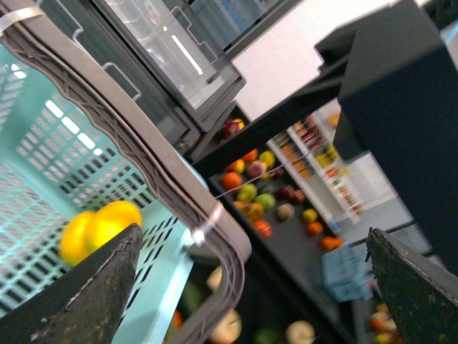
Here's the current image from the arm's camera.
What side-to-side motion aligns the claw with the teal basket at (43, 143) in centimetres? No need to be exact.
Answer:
left by 26 centimeters
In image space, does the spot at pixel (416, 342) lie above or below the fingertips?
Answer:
below
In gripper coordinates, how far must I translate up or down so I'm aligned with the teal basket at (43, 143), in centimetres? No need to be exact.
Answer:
down by 9 centimeters
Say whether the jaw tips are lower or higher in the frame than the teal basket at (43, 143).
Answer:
lower
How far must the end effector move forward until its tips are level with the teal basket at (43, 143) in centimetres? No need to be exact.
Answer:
28 centimeters
